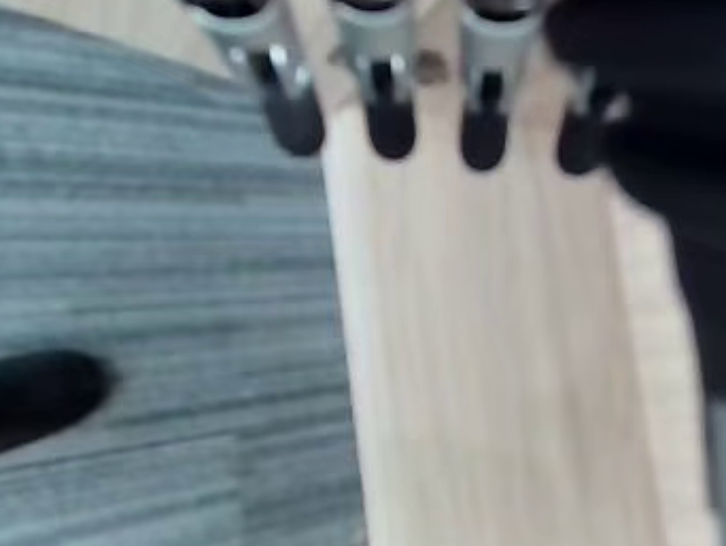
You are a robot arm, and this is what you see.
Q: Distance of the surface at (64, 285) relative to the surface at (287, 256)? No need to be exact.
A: 7in
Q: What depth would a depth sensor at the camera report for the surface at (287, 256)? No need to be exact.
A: 26in
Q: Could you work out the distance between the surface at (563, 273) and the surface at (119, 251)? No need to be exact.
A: 18in
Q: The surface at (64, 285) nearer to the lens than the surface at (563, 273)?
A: yes
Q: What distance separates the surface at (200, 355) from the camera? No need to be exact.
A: 25in
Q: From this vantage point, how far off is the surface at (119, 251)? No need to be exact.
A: 24in
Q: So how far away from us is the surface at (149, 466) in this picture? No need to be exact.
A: 23in
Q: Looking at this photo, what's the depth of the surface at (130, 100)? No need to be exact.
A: 25in
